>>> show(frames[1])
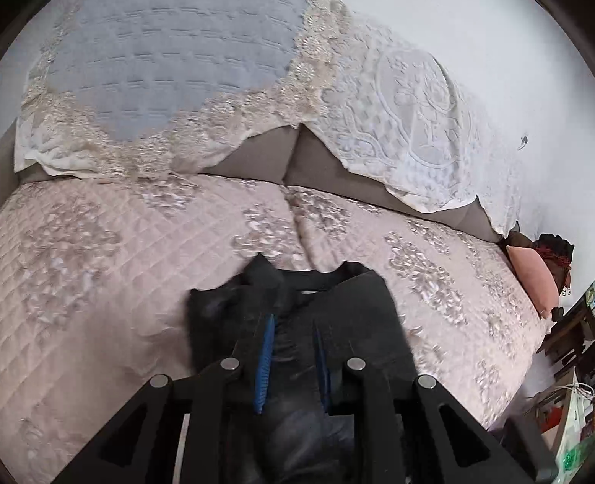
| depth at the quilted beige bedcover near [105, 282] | 201 millimeters |
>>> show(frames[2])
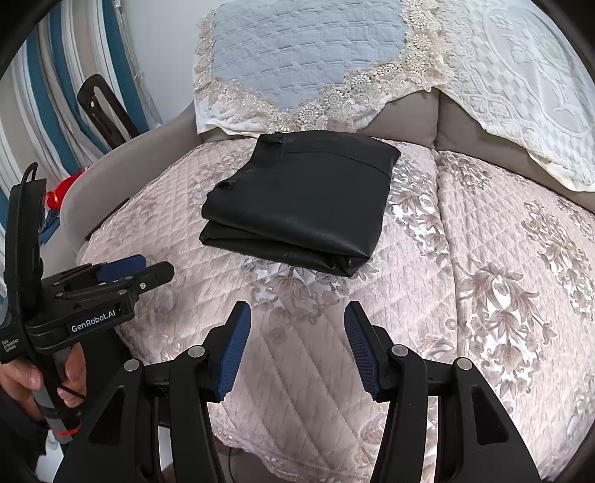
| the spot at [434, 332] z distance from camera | 176 millimeters |
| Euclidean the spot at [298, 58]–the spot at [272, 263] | 503 millimeters |
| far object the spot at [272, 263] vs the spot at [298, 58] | the spot at [298, 58] |
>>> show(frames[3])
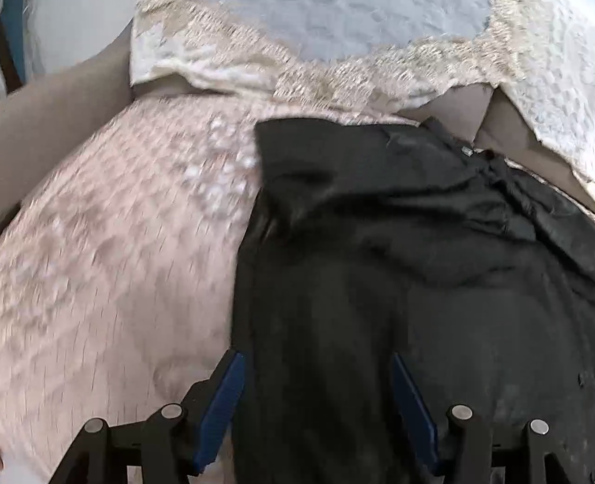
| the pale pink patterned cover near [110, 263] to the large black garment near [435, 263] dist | 247 millimeters |
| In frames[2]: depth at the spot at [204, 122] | 605 millimeters |
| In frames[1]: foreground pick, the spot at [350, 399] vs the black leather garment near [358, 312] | the spot at [350, 399] |
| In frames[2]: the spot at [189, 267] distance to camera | 267 millimeters |
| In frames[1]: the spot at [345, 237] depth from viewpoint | 456 millimeters |
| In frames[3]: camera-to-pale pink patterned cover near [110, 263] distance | 178 millimeters |
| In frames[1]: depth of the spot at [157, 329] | 193 millimeters |
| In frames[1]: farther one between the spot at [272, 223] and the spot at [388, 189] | the spot at [388, 189] |
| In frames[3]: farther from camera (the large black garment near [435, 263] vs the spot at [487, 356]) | the large black garment near [435, 263] |
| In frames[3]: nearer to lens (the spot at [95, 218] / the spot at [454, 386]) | the spot at [454, 386] |
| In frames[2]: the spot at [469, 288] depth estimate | 199 millimeters |
